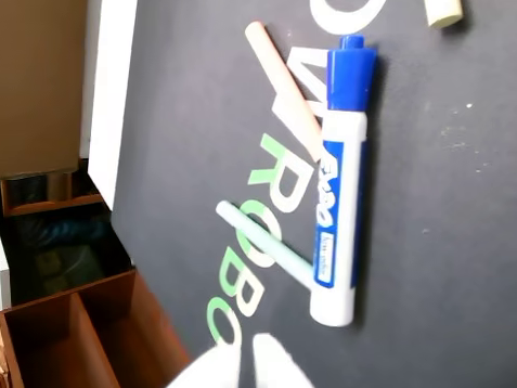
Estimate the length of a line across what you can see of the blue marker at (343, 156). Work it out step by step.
Actual size ≈ 12.2 cm
Edge pixels: (328, 325), (354, 35)
Size in pixels = √((354 − 328)² + (325 − 35)²) = 291 px
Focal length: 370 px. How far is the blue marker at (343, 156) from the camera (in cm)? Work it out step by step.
Depth = focal length × actual size ÷ size in pixels = 370 × 12.2 ÷ 291 = 15.5 cm
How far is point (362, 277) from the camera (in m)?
0.169
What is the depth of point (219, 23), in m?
0.226
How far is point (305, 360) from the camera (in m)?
0.203
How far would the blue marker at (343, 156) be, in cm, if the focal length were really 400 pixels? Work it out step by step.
Depth = focal length × actual size ÷ size in pixels = 400 × 12.2 ÷ 291 = 16.8 cm
